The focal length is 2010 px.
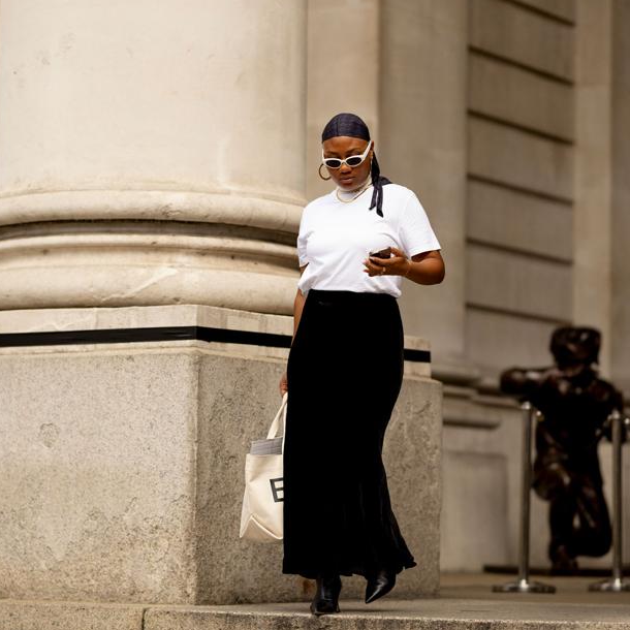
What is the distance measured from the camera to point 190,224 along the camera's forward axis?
379 inches

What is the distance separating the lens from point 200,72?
9.64 meters

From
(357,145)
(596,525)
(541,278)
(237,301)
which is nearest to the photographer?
(357,145)

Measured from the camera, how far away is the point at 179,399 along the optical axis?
8.82 m

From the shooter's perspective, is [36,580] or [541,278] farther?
[541,278]

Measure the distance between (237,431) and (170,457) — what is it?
13.8 inches

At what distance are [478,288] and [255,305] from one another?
22.0ft

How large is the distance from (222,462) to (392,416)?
4.22 feet

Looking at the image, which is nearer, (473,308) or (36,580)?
(36,580)

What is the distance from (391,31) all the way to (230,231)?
18.6 ft

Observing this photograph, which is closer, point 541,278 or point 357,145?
point 357,145

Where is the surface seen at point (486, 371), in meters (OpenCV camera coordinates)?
(1.38, 0.45, 16.05)

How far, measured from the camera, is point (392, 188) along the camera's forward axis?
8.05m

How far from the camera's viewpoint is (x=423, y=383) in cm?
1015

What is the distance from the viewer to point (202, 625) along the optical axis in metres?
8.32

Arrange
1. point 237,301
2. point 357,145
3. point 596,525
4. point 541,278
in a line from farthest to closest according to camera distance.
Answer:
point 541,278 > point 596,525 > point 237,301 > point 357,145

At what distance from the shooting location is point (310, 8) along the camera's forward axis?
49.1ft

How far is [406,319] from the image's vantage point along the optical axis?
15031 millimetres

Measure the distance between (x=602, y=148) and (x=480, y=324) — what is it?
2.15m

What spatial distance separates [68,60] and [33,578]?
250cm

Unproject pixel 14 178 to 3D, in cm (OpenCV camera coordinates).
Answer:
(-149, -68, 995)

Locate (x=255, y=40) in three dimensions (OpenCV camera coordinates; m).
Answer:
(-0.29, -1.34, 9.80)

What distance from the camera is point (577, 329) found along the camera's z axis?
46.7ft
